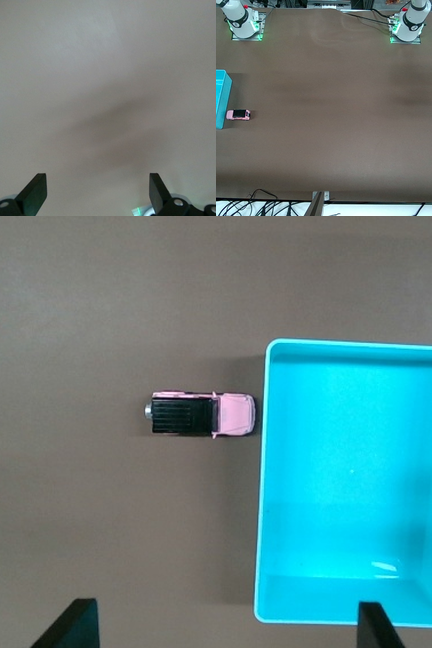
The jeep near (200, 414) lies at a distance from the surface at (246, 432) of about 5.9 centimetres.
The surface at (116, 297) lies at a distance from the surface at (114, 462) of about 20.1 centimetres.
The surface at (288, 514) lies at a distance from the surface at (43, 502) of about 31.6 centimetres.
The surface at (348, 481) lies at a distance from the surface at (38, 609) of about 44.9 centimetres.
